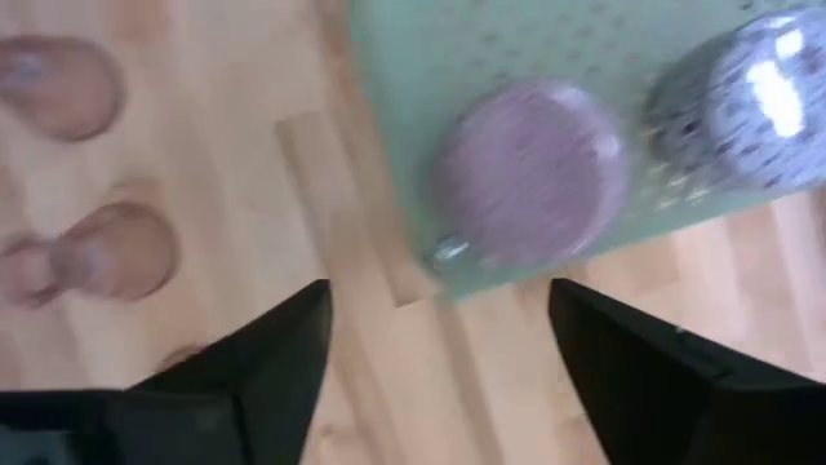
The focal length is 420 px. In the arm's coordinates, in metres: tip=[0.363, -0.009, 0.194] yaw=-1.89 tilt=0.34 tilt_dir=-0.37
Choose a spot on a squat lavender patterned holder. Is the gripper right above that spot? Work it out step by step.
Squat lavender patterned holder: pixel (736, 114)
Going straight down, the gripper lands at: (431, 271)
Gap right in the image ≈ 0.100 m
Gap up in the image ≈ 0.058 m
Image right, in the arm's axes = (cos(yaw), sin(yaw)) = (cos(-1.89), sin(-1.89)) = (-0.314, -0.949)
Image up, in the arm's axes = (-sin(yaw), cos(yaw)) = (0.949, -0.314)
Move = gap right * image right + gap up * image up = 0.100 * (-0.314, -0.949) + 0.058 * (0.949, -0.314) = (0.024, -0.113) m
Goal = tip + move = (0.363, -0.009) + (0.024, -0.113) = (0.387, -0.122) m
Distance to move = sqrt(0.024^2 + (-0.113)^2) = 0.116 m
Lined up (within 0.02 m)? 0.116 >= 0.02, so no
